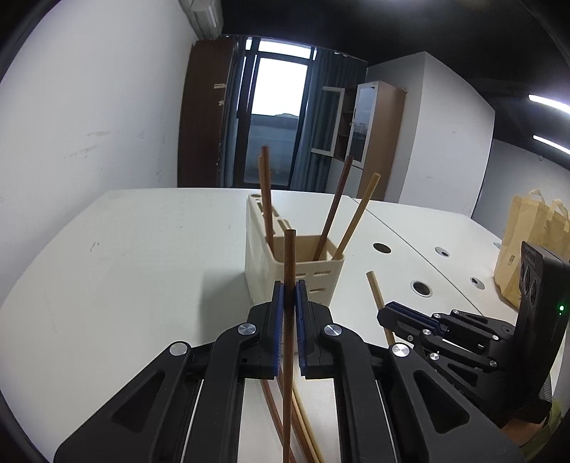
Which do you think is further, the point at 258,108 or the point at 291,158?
the point at 291,158

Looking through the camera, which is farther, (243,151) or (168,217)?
(243,151)

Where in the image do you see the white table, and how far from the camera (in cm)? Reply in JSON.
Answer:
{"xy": [142, 249], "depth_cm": 42.3}

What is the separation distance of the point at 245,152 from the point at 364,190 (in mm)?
1840

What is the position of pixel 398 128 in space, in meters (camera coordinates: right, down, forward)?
(1.248, -1.222, 2.053)

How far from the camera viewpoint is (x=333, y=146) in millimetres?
2835

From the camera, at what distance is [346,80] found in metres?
2.59

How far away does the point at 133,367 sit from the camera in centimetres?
19.3

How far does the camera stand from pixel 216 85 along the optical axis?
1.68m

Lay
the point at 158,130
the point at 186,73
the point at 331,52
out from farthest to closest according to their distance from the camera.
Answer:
the point at 331,52
the point at 186,73
the point at 158,130

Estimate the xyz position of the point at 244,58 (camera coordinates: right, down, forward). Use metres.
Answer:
(-0.633, -2.567, 2.341)

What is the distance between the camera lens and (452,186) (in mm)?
2198

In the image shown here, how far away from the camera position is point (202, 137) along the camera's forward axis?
192.5cm

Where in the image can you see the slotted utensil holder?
(304, 275)

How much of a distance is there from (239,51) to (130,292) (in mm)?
3295

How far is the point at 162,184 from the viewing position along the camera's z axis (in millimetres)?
1609

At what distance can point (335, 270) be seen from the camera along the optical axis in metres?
0.22

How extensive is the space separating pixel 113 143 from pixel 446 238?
1.62 meters

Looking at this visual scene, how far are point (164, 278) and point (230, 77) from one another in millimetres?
2333
